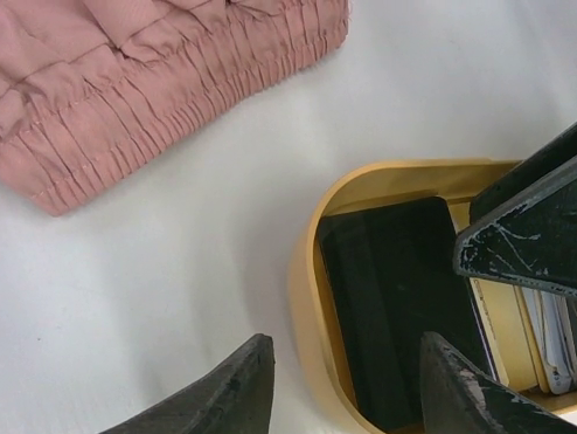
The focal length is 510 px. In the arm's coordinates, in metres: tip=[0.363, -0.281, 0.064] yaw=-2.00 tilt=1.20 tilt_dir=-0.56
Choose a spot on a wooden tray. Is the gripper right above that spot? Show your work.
Wooden tray: pixel (303, 307)
Going straight down, the gripper lands at: (335, 351)
Offset right in the image ≈ -0.008 m
Offset up in the image ≈ 0.017 m
Image right, in the arm's axes = (cos(yaw), sin(yaw)) = (cos(-2.00), sin(-2.00)) = (-0.416, -0.909)
Image up, in the arm's axes = (-sin(yaw), cos(yaw)) = (0.909, -0.416)
Move = offset right × image right + offset up × image up = -0.008 × (-0.416, -0.909) + 0.017 × (0.909, -0.416) = (0.019, 0.000) m
Goal = tip + move = (0.363, -0.281) + (0.019, 0.000) = (0.382, -0.281) m
Distance to move = √(0.019² + 0.000²) = 0.019 m
Lined up (within 0.02 m)? 0.019 < 0.02, so yes
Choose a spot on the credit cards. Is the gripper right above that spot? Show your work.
Credit cards: pixel (554, 339)
Going straight down, the gripper lands at: (335, 351)
Offset right in the image ≈ 0.104 m
Offset up in the image ≈ 0.013 m
Image right, in the arm's axes = (cos(yaw), sin(yaw)) = (cos(-2.00), sin(-2.00)) = (-0.416, -0.909)
Image up, in the arm's axes = (-sin(yaw), cos(yaw)) = (0.909, -0.416)
Move = offset right × image right + offset up × image up = 0.104 × (-0.416, -0.909) + 0.013 × (0.909, -0.416) = (-0.031, -0.100) m
Goal = tip + move = (0.363, -0.281) + (-0.031, -0.100) = (0.332, -0.381) m
Distance to move = √((-0.031)² + (-0.100)²) = 0.105 m
Lined up (within 0.02 m)? 0.105 ≥ 0.02, so no
